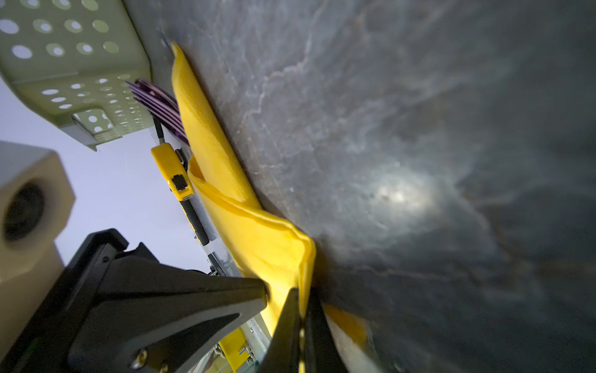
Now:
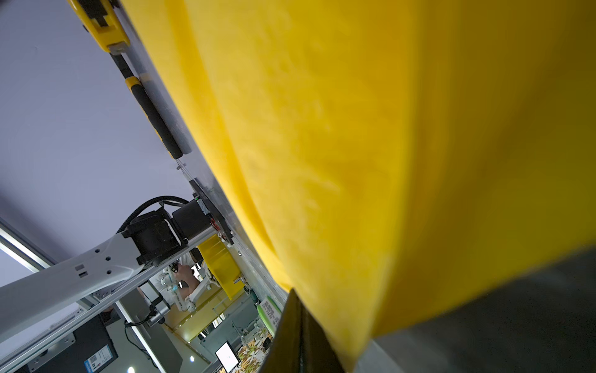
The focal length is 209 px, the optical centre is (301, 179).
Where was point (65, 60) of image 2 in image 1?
[121, 158]
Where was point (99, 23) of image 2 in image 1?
[181, 190]
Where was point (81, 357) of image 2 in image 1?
out of view
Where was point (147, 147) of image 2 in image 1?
[172, 220]
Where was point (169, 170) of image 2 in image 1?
[187, 239]
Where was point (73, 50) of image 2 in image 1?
[128, 151]
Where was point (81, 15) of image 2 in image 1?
[173, 190]
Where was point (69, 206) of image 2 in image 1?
hidden
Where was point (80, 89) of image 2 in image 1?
[127, 179]
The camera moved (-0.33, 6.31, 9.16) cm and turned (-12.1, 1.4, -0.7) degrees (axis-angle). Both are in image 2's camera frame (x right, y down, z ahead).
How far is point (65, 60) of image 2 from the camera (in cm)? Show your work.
Same point in image 1: (121, 158)
Lens distortion: small, but non-square pixels can throw off triangulation
Depth ≈ 45.3 cm
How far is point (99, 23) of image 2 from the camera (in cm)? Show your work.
Same point in image 1: (181, 190)
Lens distortion: small, but non-square pixels can throw off triangulation
Depth ≈ 14.8 cm
